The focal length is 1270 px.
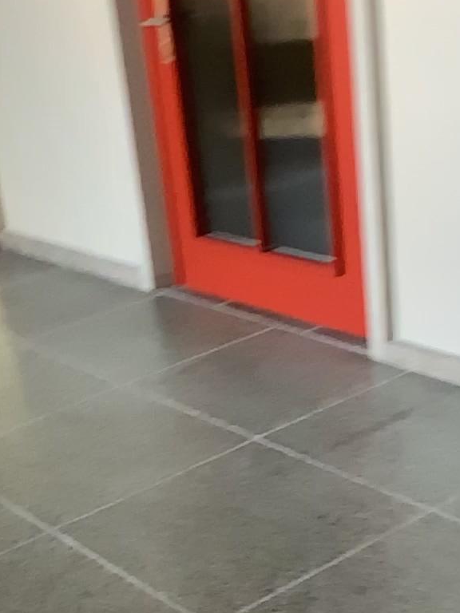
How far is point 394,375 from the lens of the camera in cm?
384

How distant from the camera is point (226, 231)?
4.62 metres

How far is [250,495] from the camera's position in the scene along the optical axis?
319 cm

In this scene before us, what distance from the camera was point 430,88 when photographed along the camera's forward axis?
11.8 ft

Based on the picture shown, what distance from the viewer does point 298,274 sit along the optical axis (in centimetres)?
432

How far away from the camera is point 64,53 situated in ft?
16.5

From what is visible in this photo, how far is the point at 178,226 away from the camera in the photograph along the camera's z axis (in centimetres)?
481

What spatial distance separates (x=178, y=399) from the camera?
3.86m
